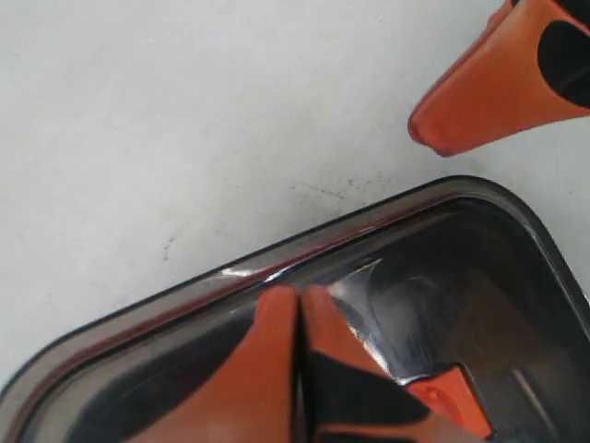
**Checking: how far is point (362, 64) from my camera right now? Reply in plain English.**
About 320 millimetres from the camera.

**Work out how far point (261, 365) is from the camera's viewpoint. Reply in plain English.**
79 millimetres or so.

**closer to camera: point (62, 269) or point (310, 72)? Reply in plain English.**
Pretty sure it's point (62, 269).

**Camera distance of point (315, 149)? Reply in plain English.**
285 millimetres or so.

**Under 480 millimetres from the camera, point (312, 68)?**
Yes

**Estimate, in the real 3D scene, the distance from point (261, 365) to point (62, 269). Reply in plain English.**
They're about 189 millimetres apart.

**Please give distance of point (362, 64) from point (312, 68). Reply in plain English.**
Roughly 37 millimetres in a straight line.

